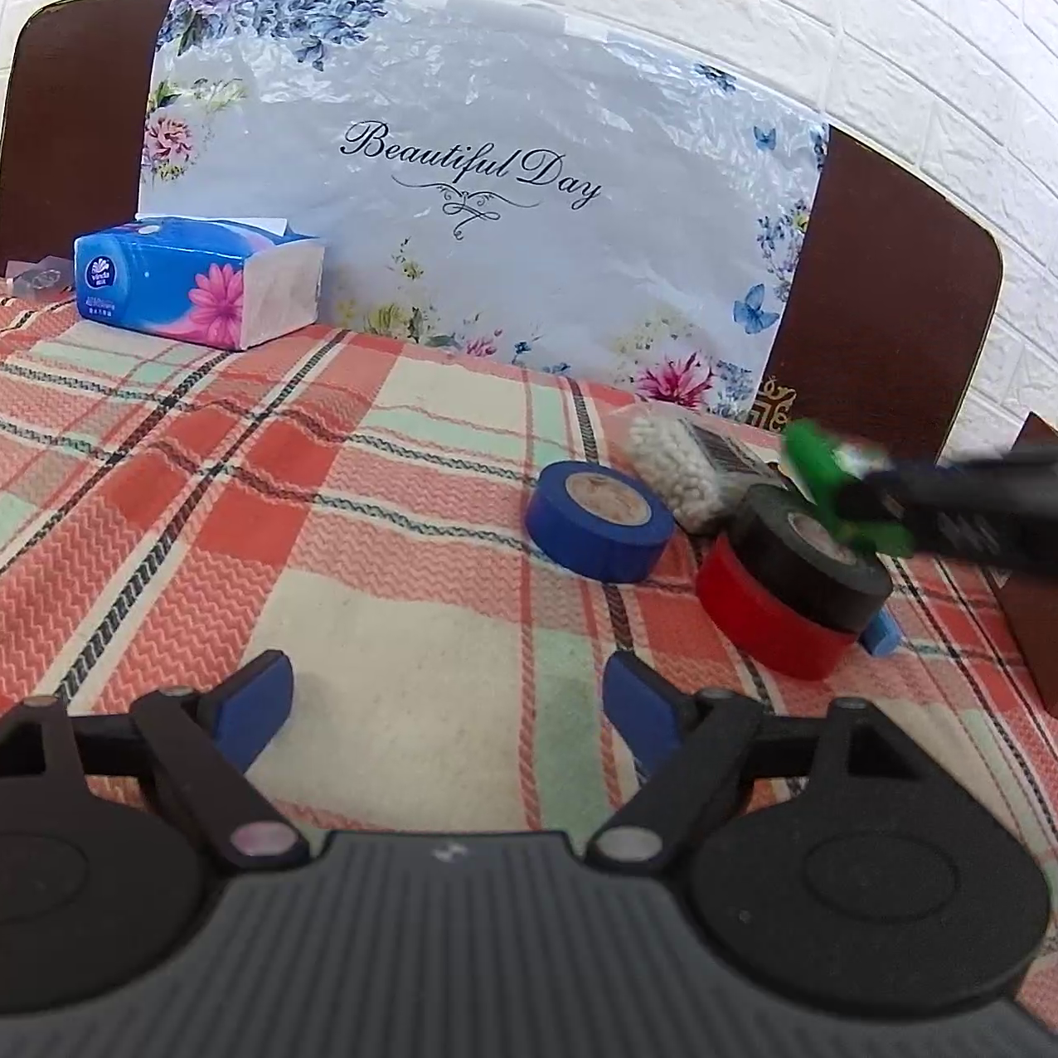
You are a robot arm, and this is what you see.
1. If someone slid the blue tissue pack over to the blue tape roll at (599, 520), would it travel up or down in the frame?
down
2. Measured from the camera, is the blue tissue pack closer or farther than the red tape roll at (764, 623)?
farther
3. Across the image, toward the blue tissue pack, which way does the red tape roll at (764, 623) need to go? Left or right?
left
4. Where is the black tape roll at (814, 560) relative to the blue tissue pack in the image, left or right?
right
